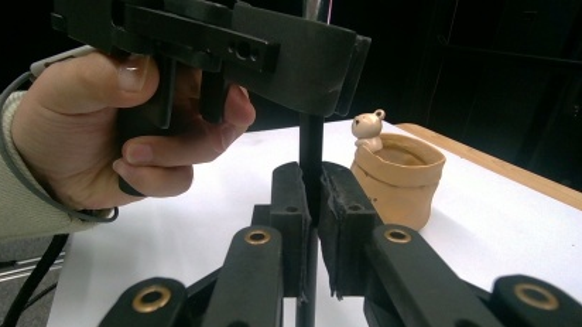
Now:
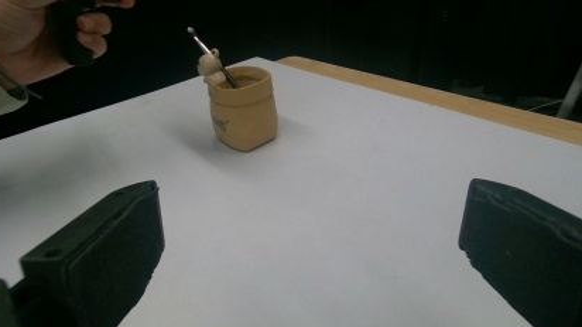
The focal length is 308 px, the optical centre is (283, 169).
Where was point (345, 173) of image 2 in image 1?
hidden
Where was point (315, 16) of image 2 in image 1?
[421, 83]
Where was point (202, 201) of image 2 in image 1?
[334, 305]
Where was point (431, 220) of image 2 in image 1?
out of view
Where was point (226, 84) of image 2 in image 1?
[381, 152]
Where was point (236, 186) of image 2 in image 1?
hidden
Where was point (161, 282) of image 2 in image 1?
out of view
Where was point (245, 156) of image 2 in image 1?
hidden
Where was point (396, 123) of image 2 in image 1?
out of view
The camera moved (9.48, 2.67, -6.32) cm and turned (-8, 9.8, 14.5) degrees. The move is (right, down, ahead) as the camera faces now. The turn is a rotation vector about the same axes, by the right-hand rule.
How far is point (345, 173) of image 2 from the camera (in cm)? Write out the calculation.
In image 1: hidden, so can't triangulate
Depth ~ 31.3 cm
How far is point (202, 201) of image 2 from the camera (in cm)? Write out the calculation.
In image 1: (334, 305)
Lens distortion: small
Corrected for the turn = (334, 305) rotated by (8, -9.8, -14.5) degrees = (305, 245)
Shift in x = 305 - 202 = 103 px
Pixels from centre = 305 - 283 = 22 px
Depth = (focal length * move right - pixels from centre * move ahead) / shift = (308 * 9.48 - 22 * (-6.32)) / 103 = (2919.84 - (-139.04)) / 103 = 3058.88 / 103 = 29.7 cm
